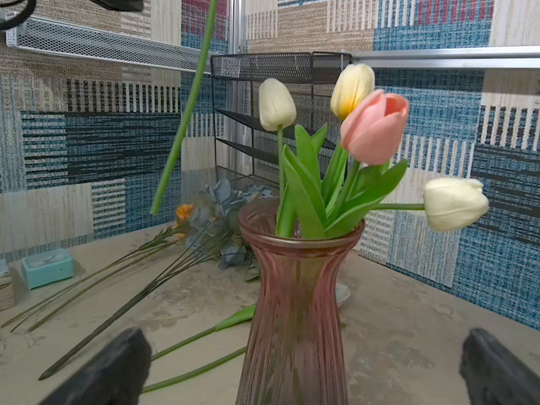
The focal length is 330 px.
Distance of the spot at pixel x=529, y=12 from the lens?
43.1 cm.
Need depth of the spot at pixel x=243, y=392 from the camera.
29.3 cm.
For the spot at pixel x=38, y=197 and the spot at pixel x=216, y=291, which is farther from the camera?
The spot at pixel x=38, y=197.
What is the direct line distance between the spot at pixel x=243, y=392 and the spot at pixel x=288, y=209?
15.5 cm.
Where along the depth axis is the spot at pixel x=288, y=209, counting from the camera?
23.5 cm.
How far does the camera sit from the spot at pixel x=367, y=15?
61.7 cm.
Distance of the spot at pixel x=225, y=118 from the lens?
94.8 cm.
